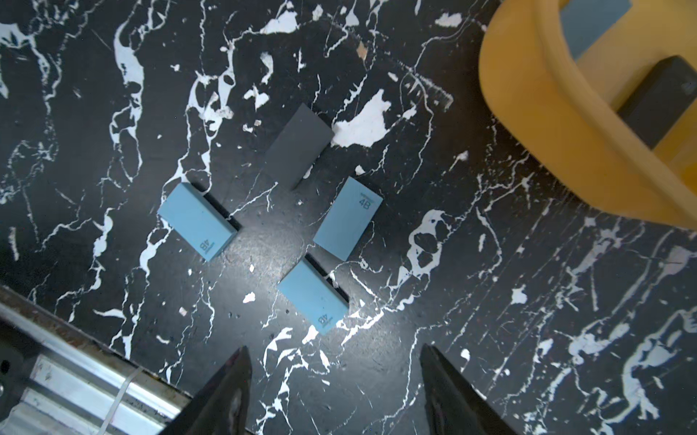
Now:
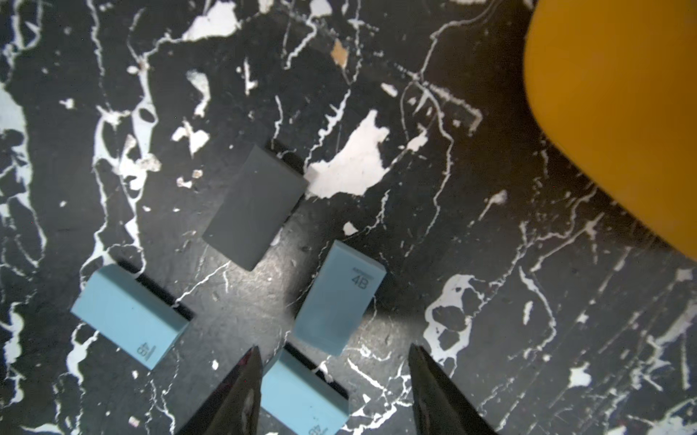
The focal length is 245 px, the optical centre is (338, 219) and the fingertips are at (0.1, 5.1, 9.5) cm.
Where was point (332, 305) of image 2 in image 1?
[342, 223]
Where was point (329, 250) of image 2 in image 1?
[344, 184]
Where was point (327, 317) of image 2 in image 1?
[339, 229]
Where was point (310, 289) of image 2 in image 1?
[328, 213]
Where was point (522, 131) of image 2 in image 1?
[479, 111]
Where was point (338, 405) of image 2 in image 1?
[342, 301]
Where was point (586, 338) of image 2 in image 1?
[523, 265]
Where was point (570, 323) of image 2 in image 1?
[511, 253]
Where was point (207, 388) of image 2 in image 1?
[243, 287]
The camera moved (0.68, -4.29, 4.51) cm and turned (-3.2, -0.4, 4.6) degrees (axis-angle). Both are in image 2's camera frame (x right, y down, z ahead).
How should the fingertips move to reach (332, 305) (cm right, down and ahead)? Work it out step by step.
In image 1: (342, 223)
Lens distortion: small
Corrected for the turn = (342, 223) rotated by (3.2, 0.4, -4.6) degrees = (343, 209)
Shift in y = 209 − 305 = -96 px
Pixels from centre = 209 − 219 = -10 px
Depth = (focal length × move down − pixels from centre × move ahead) / shift = (245 × (-4.29) − (-10) × 4.51) / (-96) = (-1051.05 − (-45.1)) / (-96) = -1005.95 / (-96) = 10.5 cm
Right of the camera ≈ -0.2 cm
Down from the camera ≈ 3.4 cm
From the fingertips = (right, down, depth) − fingertips = (-0.2, 3.4, 10.5) − (0.1, 5.1, 9.5) = (-0.3, -1.7, 1.0) cm
Between the fingers? no
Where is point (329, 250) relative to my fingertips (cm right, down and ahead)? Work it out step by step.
In image 1: (344, 184)
Lens distortion: small
Corrected for the turn = (344, 184) rotated by (3.2, 0.4, -4.6) degrees = (342, 169)
Shift in y = 169 − 250 = -81 px
Pixels from centre = 169 − 219 = -50 px
Depth = (focal length × move down − pixels from centre × move ahead) / shift = (245 × (-4.29) − (-50) × 4.51) / (-81) = (-1051.05 − (-225.5)) / (-81) = -825.55 / (-81) = 10.2 cm
Right of the camera = (x − centre x) × depth / focal length = (329 − 338) × 10.2 / 245 = -0.4 cm
Down from the camera = (y − centre y) × depth / focal length = (250 − 219) × 10.2 / 245 = 1.3 cm
From the fingertips = (right, down, depth) − fingertips = (-0.4, 1.3, 10.2) − (0.1, 5.1, 9.5) = (-0.5, -3.8, 0.7) cm
Between the fingers? no
